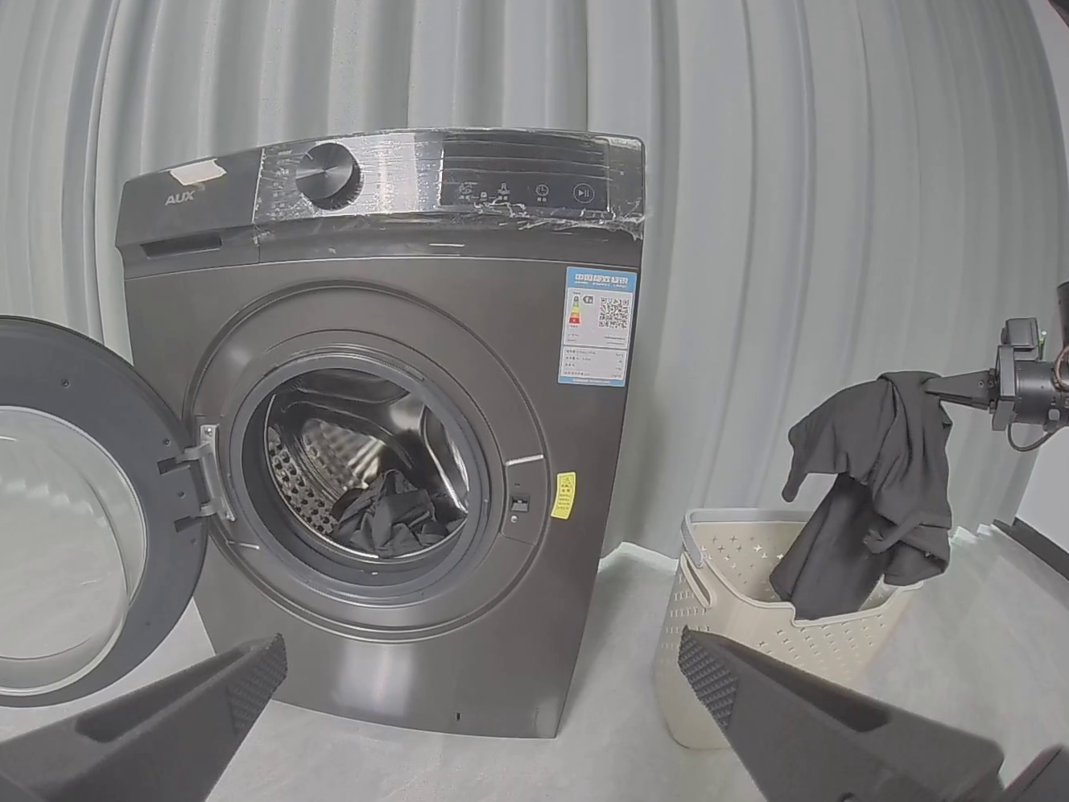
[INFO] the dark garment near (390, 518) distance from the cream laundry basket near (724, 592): 48 centimetres
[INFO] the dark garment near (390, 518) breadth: 14 centimetres
